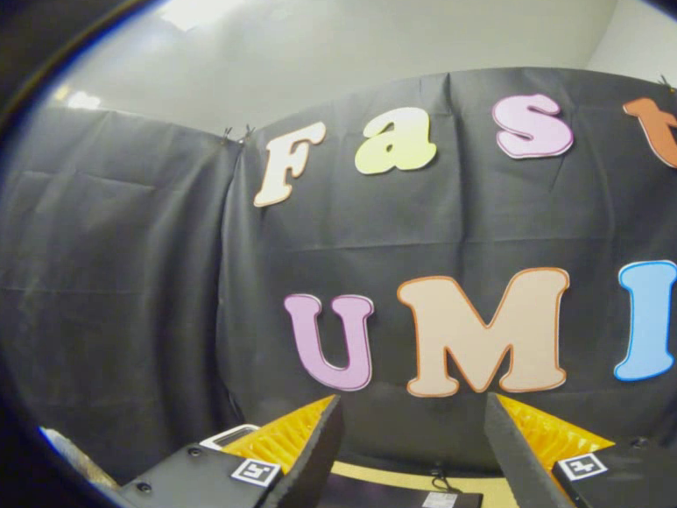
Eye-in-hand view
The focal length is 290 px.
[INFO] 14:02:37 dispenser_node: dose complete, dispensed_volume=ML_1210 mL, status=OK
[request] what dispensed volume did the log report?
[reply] ML_1210 mL
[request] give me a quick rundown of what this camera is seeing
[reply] A wide-angle view past two gripper fingers toward a dark cloth backdrop. Large colorful cutout letters are fixed to the cloth in two rows, with a pale wall and ceiling area above.
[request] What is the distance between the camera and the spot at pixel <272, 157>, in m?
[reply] 0.997m
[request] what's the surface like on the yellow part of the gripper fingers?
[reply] It has a ridged texture.
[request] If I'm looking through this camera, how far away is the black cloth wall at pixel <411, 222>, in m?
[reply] 0.635m
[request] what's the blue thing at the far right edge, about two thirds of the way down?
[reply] A blue letter I
